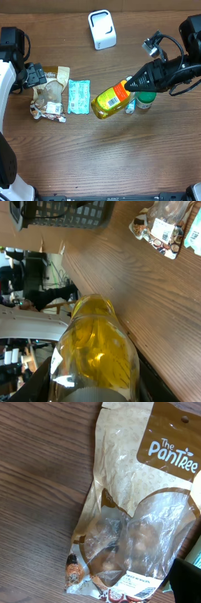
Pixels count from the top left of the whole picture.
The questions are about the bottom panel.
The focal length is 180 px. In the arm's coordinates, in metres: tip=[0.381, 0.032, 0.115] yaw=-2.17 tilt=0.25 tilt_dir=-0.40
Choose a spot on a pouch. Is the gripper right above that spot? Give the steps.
Pouch: pixel (146, 502)
Where the gripper would land: (84, 512)
Error right in the image ≈ 0.059 m
Error up in the image ≈ 0.018 m
Image right, in the arm's axes = (cos(yaw), sin(yaw)) = (cos(-2.17), sin(-2.17)) = (-0.564, -0.826)
Image up, in the arm's axes = (-sin(yaw), cos(yaw)) = (0.826, -0.564)
Move = error right × image right + error up × image up = 0.059 × (-0.564, -0.826) + 0.018 × (0.826, -0.564) = (-0.018, -0.059) m
New position = tip + move = (0.381, 0.032) + (-0.018, -0.059) = (0.363, -0.027) m
Length of the move = √((-0.018)² + (-0.059)²) = 0.062 m
Lined up (within 0.02 m)? 0.062 ≥ 0.02, so no
